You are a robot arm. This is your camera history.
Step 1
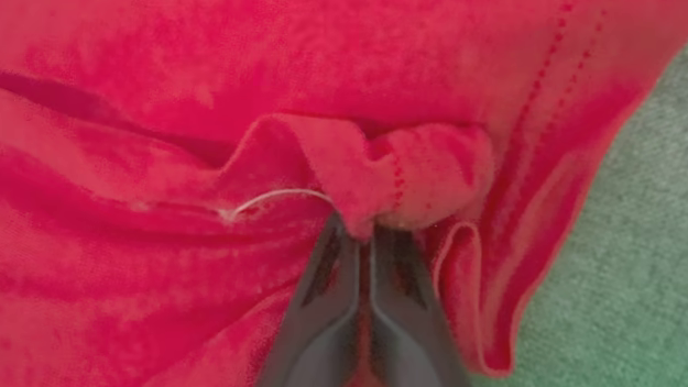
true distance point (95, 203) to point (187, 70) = 1.3 inches
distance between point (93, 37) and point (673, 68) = 4.5 inches
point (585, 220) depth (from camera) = 3.6 inches
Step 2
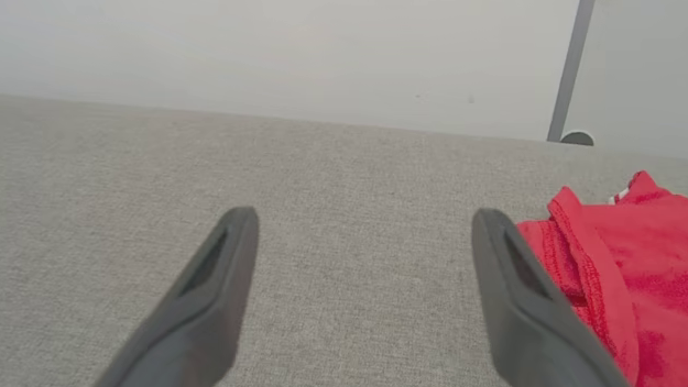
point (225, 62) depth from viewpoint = 26.2 inches
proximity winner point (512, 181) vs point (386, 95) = Point (512, 181)
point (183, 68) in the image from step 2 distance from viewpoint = 26.6 inches
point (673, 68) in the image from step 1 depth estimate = 3.4 inches
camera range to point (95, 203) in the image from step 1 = 4.5 inches
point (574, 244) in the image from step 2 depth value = 11.0 inches
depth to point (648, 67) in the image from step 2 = 24.5 inches
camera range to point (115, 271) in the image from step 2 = 12.0 inches
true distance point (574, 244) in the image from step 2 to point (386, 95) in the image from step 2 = 16.5 inches
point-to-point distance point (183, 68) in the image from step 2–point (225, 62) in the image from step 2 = 2.2 inches
